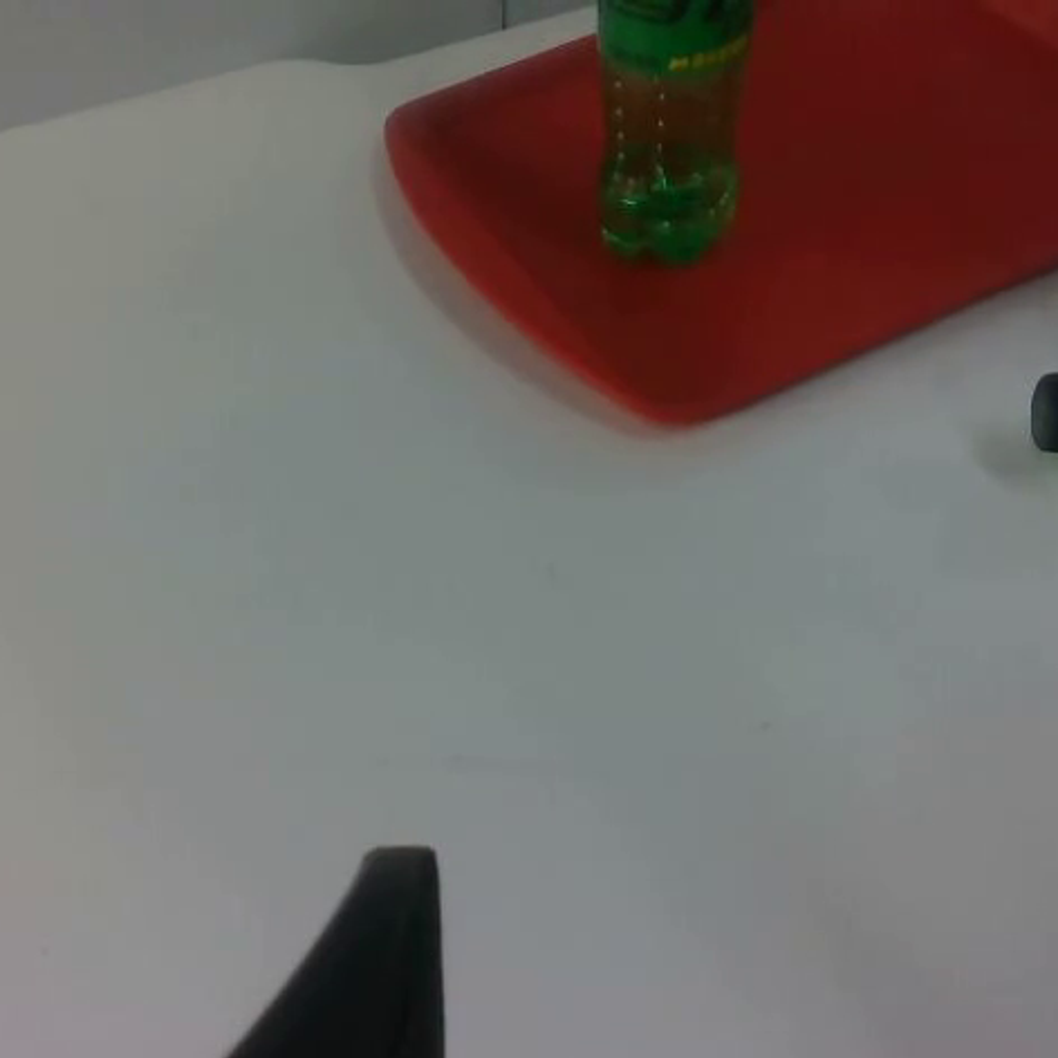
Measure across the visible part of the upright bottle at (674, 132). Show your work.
True size: about 5.3 cm
Endpoints: (608, 132), (736, 132)
Size in pixels = 736 - 608 = 128 px
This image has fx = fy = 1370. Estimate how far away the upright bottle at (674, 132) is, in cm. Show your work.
Distance from the camera = focal length * true size / size in pixels = 1370 * 5.3 / 128 = 56.7 cm
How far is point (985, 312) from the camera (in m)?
0.586
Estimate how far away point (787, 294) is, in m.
0.594
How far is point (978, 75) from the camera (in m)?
0.693
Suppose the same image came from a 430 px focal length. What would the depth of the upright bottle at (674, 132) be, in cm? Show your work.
Distance from the camera = focal length * true size / size in pixels = 430 * 5.3 / 128 = 17.8 cm
